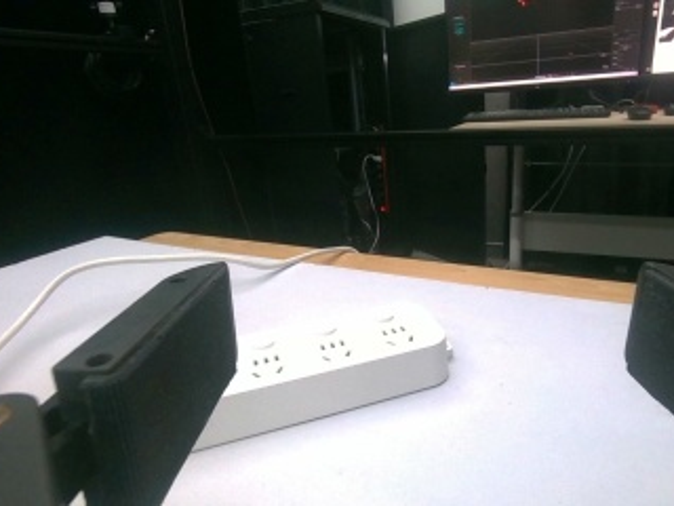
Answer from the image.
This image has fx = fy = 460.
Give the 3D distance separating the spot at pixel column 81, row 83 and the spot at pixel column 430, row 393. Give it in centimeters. 154.8 cm
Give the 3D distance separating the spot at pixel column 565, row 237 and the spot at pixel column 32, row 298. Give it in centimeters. 173.0 cm
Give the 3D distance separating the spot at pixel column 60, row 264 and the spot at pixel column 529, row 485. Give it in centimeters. 63.8 cm
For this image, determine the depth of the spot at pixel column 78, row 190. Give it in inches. 57.4 in
